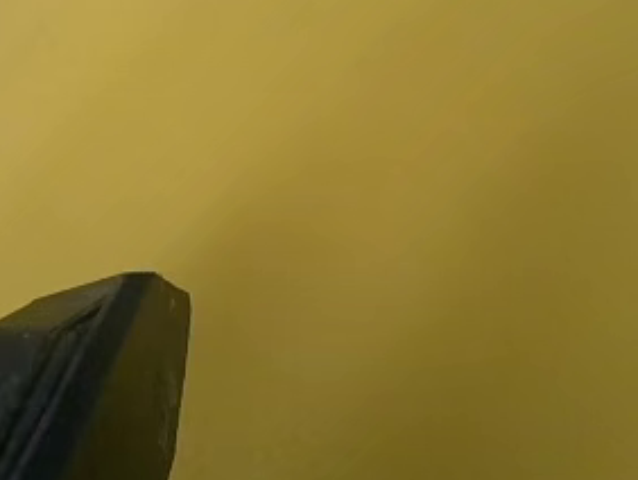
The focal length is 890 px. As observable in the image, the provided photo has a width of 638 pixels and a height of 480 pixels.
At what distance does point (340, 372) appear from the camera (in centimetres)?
10.6

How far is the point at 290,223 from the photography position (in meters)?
0.116

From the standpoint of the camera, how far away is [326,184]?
0.385 feet

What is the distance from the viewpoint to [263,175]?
12.0cm

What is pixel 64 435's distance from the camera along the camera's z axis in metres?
0.068

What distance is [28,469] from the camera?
2.55 inches

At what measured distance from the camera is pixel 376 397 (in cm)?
10.4

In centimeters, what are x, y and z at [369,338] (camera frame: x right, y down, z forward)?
(0.6, 1.2, 10.8)

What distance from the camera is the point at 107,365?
7.6 centimetres

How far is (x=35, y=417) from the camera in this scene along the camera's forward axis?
2.68 inches

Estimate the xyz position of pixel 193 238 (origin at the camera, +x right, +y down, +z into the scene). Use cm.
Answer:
(-1.6, 0.0, 11.7)
